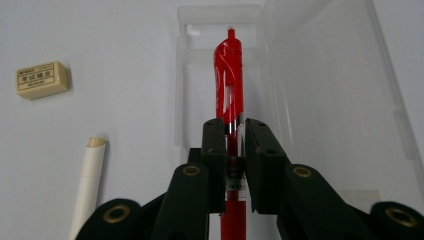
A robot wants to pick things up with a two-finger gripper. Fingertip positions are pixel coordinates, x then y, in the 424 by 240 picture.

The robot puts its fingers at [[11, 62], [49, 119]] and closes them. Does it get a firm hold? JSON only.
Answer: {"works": true}

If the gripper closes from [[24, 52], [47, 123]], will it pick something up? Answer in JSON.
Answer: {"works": true}

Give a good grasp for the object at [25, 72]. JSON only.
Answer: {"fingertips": [[44, 60], [48, 107]]}

